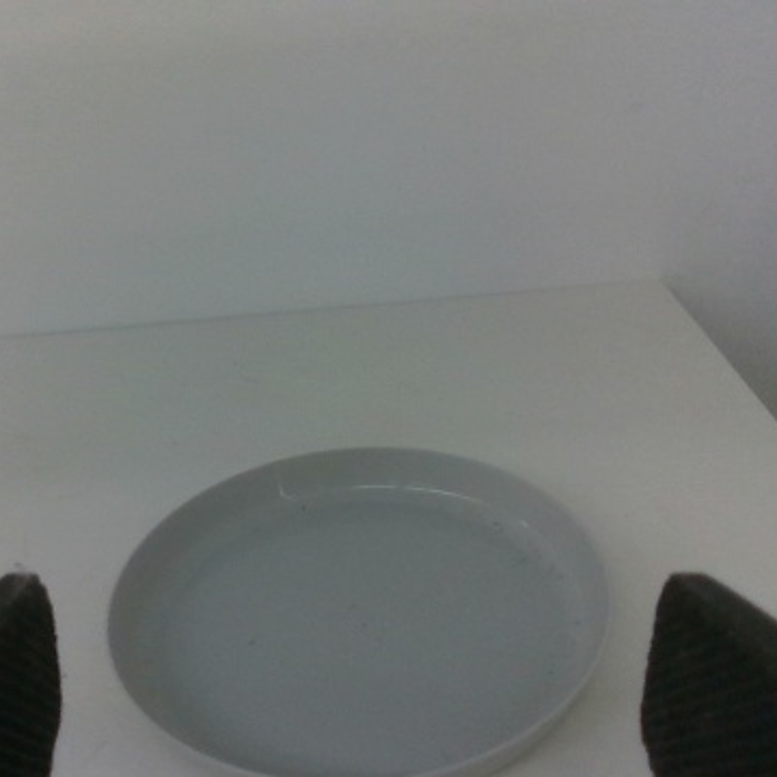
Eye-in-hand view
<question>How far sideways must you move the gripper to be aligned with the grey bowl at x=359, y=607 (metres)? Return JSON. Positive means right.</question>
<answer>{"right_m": 0.015}</answer>
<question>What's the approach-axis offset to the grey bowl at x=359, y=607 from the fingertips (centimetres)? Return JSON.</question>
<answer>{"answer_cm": 22.5}</answer>
